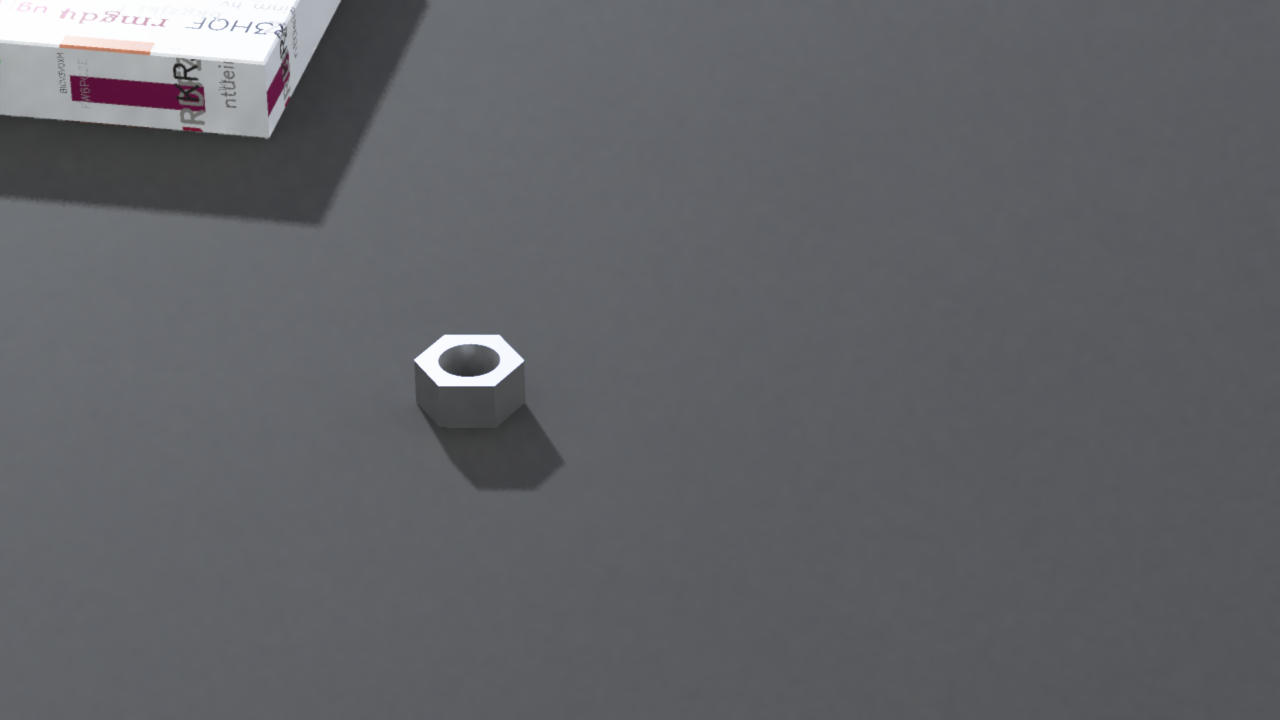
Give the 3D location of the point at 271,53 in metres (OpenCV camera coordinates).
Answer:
(-0.109, -0.090, 1.389)

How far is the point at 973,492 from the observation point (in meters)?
1.235

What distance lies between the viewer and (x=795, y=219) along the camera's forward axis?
135.4 centimetres

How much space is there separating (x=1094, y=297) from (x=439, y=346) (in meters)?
0.187

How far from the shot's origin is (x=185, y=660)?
1.175 metres

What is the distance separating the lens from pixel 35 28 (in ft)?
4.600

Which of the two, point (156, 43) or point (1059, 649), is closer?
point (1059, 649)

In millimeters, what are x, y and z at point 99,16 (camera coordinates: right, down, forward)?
(-161, -103, 1408)

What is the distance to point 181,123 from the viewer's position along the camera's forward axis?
139.9 cm

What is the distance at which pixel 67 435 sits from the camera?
49.70 inches

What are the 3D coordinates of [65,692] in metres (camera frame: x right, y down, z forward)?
(-0.142, 0.082, 1.164)

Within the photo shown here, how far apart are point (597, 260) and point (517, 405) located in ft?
0.264

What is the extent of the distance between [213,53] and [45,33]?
2.07 inches

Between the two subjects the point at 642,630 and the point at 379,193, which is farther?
the point at 379,193

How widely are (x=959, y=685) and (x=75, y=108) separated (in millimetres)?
378

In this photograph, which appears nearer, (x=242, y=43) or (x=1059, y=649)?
(x=1059, y=649)

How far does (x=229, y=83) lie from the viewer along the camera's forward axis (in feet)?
4.556

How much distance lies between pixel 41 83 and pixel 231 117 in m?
0.058

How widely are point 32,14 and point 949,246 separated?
0.943ft

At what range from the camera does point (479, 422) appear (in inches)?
49.68

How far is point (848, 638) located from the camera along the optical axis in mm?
1180
